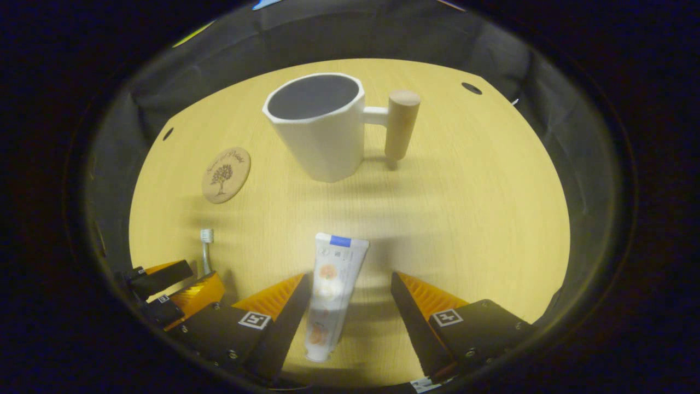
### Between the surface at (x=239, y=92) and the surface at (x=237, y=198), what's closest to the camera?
the surface at (x=237, y=198)

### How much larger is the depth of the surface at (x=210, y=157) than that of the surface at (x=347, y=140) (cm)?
about 9.6 centimetres

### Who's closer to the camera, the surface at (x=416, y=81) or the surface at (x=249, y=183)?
the surface at (x=249, y=183)

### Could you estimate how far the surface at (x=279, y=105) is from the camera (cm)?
about 12.7 centimetres

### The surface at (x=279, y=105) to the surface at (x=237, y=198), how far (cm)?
about 14.7 centimetres

